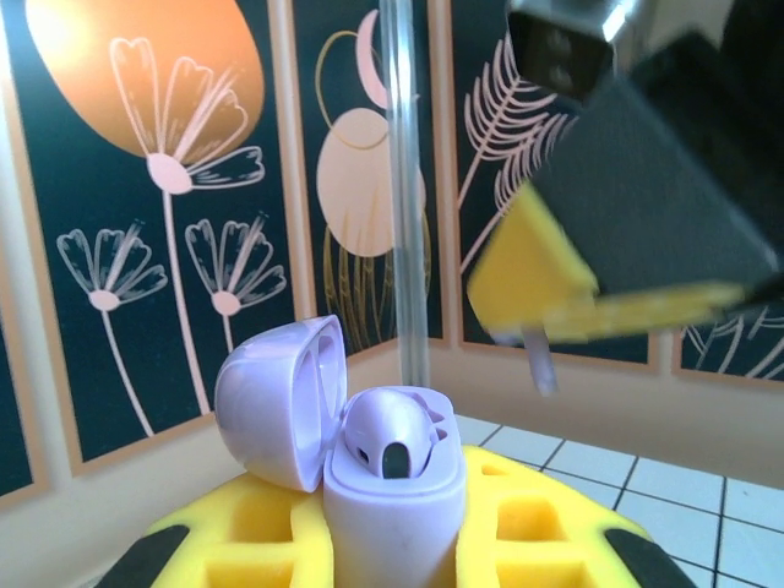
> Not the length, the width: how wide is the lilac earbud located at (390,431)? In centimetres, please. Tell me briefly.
1.4 cm wide.
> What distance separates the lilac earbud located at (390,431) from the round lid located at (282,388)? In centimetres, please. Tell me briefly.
About 1.5 cm, straight-line.
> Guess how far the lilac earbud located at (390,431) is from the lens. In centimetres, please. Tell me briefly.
Close to 6.5 cm.
